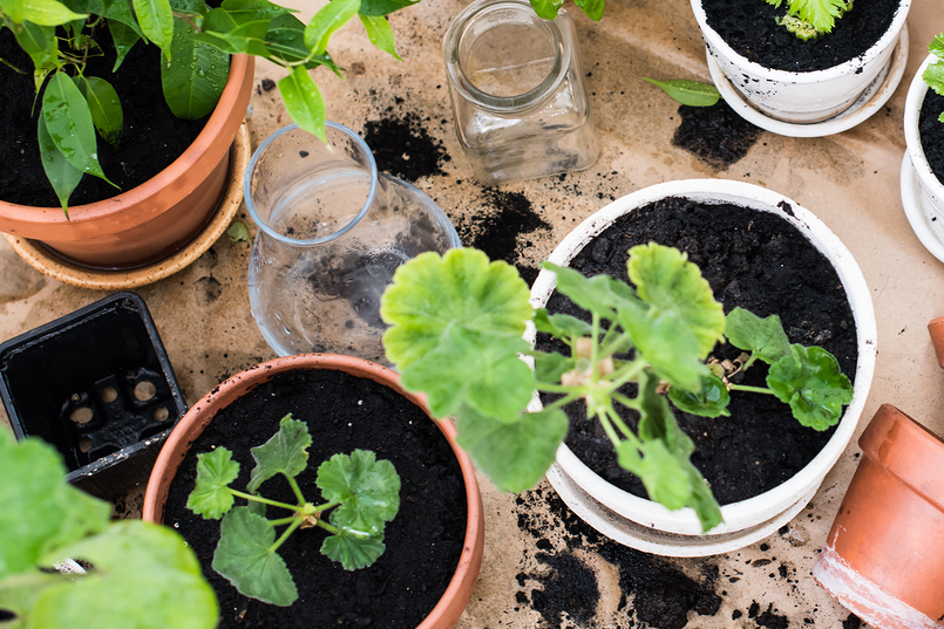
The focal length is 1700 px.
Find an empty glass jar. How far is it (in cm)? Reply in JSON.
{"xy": [331, 240], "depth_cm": 82.2}
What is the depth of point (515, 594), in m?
0.852
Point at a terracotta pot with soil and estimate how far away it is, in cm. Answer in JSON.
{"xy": [12, 168], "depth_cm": 79.4}
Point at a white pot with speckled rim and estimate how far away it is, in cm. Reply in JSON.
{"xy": [806, 83], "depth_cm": 84.4}
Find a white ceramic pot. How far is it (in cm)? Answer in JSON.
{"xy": [772, 501], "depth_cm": 74.2}
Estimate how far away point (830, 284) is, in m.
0.797
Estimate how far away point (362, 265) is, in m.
0.886
